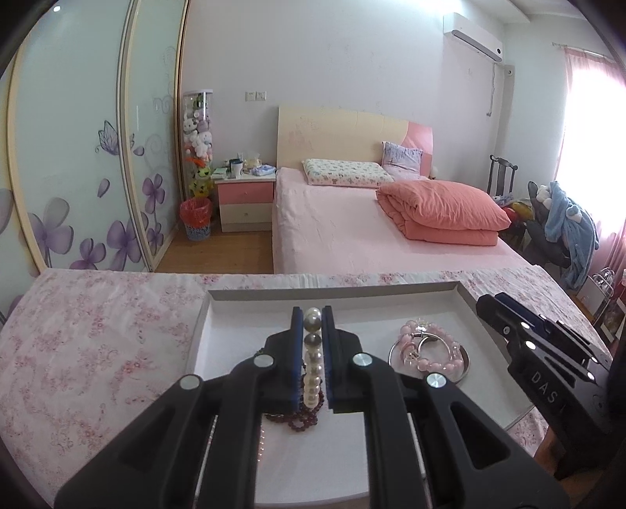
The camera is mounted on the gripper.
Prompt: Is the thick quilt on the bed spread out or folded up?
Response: The quilt is folded up on the bed.

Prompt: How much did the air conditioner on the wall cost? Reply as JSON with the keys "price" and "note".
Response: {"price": null, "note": "The photo doesn't show what the air conditioner cost, so I can't tell."}

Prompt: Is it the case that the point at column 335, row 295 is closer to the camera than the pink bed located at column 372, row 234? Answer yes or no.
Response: Yes

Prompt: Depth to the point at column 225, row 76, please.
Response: 1483 millimeters

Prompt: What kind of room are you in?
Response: You are in a bedroom.

